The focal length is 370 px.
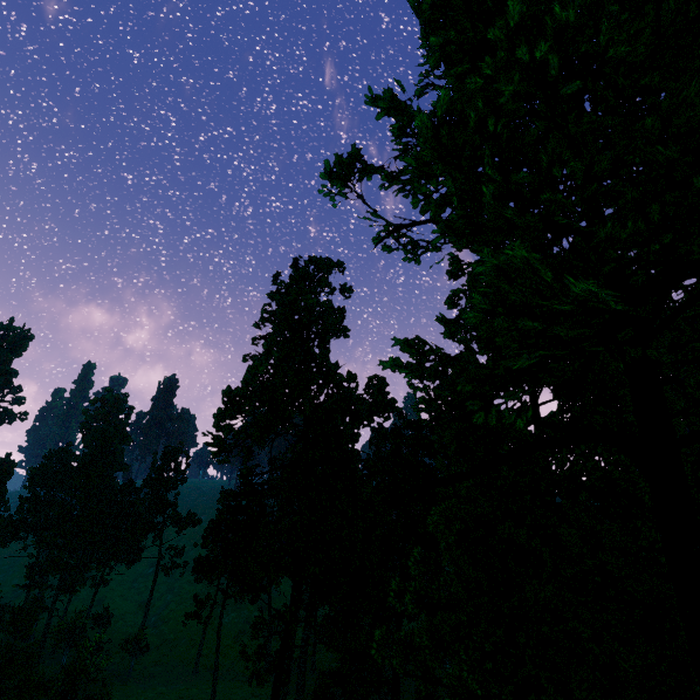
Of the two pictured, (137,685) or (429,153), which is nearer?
(429,153)

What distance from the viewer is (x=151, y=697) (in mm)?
46074

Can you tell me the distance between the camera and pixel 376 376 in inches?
1579

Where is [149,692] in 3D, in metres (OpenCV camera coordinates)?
(-24.79, 42.18, 47.11)

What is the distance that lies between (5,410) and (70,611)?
138ft

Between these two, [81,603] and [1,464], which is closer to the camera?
[1,464]

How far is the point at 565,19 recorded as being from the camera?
14.7 ft

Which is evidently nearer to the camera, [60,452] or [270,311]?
[270,311]

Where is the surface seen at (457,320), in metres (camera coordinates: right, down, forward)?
(5.90, -1.68, 20.64)

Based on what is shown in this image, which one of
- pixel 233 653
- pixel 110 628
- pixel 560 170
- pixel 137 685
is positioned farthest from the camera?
pixel 110 628

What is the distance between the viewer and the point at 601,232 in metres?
7.21

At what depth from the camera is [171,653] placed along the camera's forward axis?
5816 centimetres

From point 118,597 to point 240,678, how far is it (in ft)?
120

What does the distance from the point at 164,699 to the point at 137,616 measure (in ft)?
97.3

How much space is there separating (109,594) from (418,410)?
8960 centimetres

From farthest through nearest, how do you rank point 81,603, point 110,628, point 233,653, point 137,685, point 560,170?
1. point 81,603
2. point 110,628
3. point 233,653
4. point 137,685
5. point 560,170

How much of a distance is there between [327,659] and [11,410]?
79.3 metres

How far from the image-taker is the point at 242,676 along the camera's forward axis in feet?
177

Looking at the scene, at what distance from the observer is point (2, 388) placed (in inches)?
3130

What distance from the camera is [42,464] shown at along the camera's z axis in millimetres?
66590

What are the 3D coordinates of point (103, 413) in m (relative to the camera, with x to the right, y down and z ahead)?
(-50.74, 12.99, 77.14)

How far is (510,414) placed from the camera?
6601 millimetres

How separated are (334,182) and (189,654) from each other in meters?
73.8
